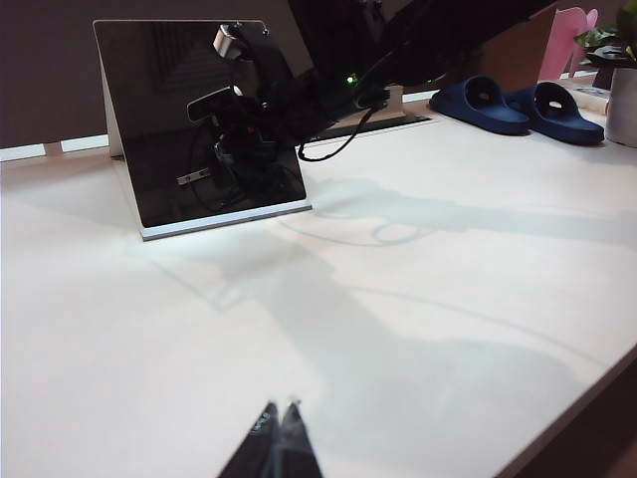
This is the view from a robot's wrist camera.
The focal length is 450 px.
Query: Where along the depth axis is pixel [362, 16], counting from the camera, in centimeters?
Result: around 37.2 cm
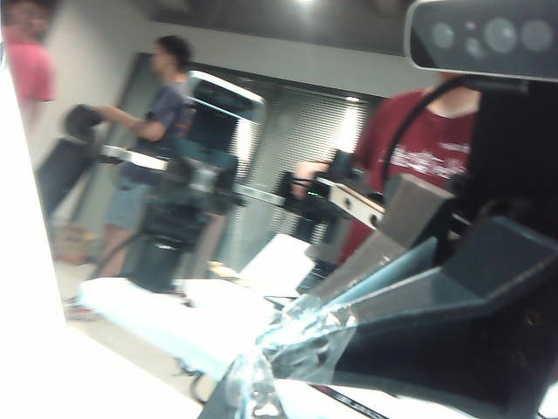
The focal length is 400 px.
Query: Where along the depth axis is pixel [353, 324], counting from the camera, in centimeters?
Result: around 10.8 cm
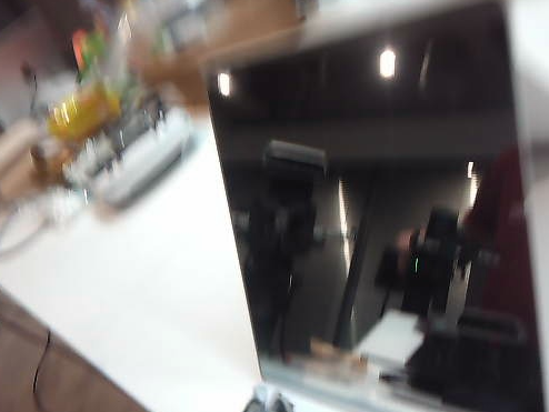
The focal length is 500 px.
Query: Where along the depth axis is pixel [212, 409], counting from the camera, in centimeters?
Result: around 37.9 cm
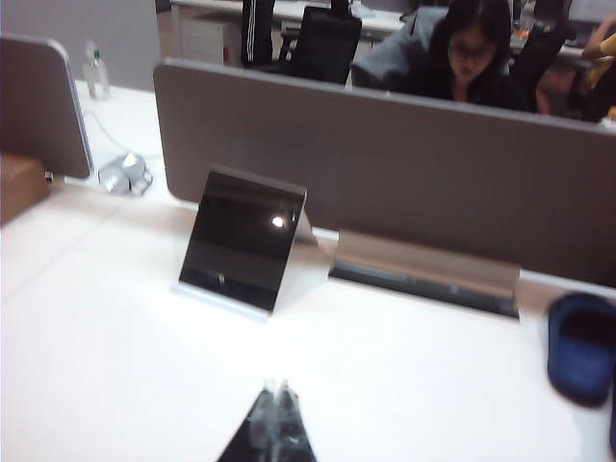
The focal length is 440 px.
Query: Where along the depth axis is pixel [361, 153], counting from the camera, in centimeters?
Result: around 83.7 cm
